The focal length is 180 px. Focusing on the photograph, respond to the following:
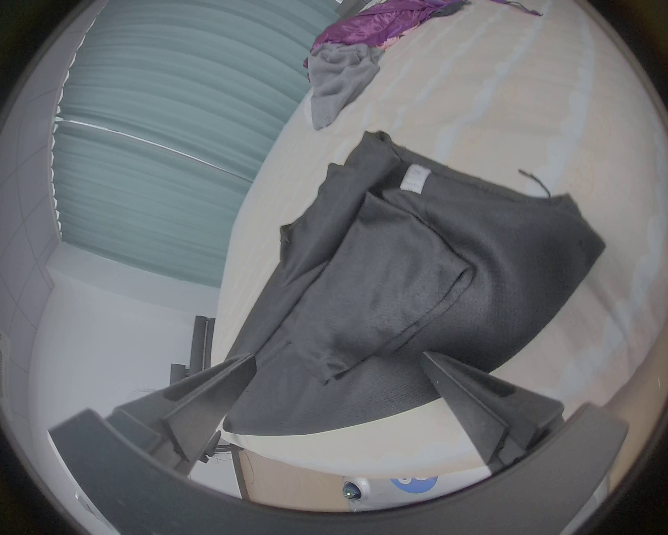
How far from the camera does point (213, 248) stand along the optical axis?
1.88 m

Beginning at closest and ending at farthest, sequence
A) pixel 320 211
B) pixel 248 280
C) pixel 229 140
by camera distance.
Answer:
pixel 320 211
pixel 248 280
pixel 229 140

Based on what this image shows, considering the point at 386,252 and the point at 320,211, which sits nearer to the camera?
the point at 386,252

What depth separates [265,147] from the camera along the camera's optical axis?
127.9 centimetres

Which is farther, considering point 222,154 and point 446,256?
point 222,154

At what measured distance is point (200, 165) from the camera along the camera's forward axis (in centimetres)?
121.0

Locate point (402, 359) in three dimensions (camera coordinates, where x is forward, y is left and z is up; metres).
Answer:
(0.090, -0.039, -0.052)

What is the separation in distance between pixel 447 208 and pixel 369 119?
19.4 cm

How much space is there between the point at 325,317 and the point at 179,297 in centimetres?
275.6

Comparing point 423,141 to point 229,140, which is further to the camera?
point 229,140

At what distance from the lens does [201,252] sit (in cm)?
187.2

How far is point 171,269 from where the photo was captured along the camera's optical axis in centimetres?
187.0

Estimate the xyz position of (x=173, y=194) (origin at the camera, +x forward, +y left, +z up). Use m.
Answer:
(1.292, 1.527, 0.686)

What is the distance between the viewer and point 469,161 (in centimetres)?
9.2

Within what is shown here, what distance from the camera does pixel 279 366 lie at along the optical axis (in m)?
0.19

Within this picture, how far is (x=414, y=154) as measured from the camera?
0.13m

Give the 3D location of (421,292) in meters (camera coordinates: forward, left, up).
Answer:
(0.091, -0.047, -0.013)

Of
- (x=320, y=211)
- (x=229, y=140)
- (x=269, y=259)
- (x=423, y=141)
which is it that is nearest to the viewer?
(x=423, y=141)

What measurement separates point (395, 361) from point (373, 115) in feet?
0.90

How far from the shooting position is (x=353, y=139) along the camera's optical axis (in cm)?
21.0

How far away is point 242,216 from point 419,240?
113.7 centimetres

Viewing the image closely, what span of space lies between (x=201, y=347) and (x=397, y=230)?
2.39 meters

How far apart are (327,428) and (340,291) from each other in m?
0.12
